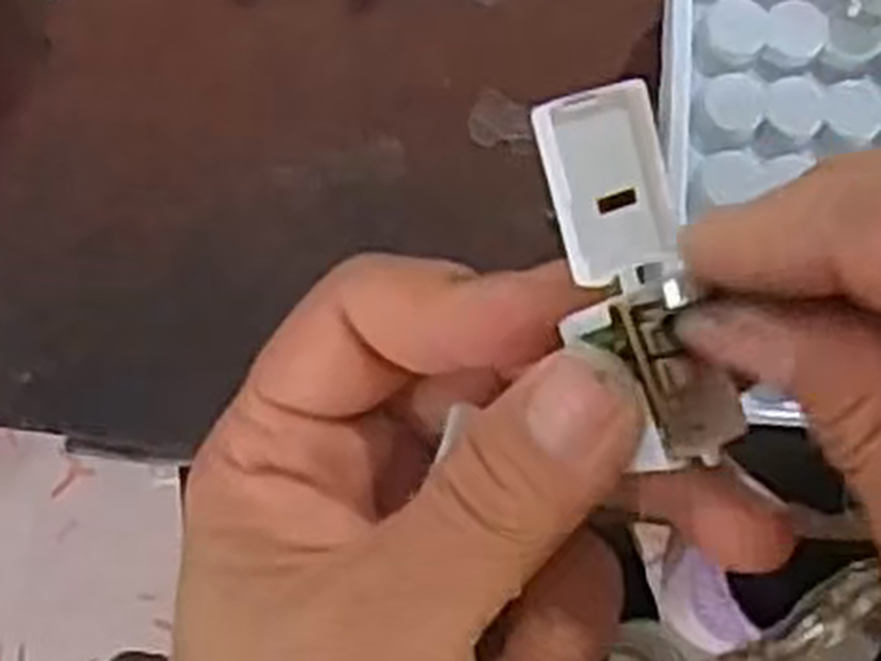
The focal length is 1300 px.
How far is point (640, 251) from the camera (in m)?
0.19
